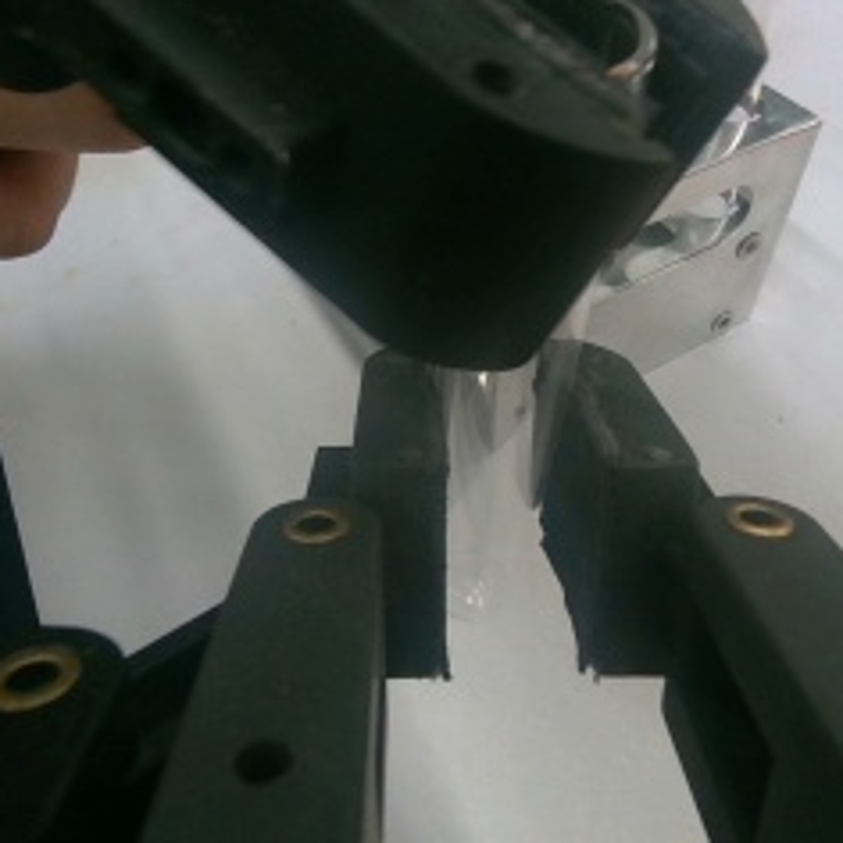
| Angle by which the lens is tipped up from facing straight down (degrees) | 38 |
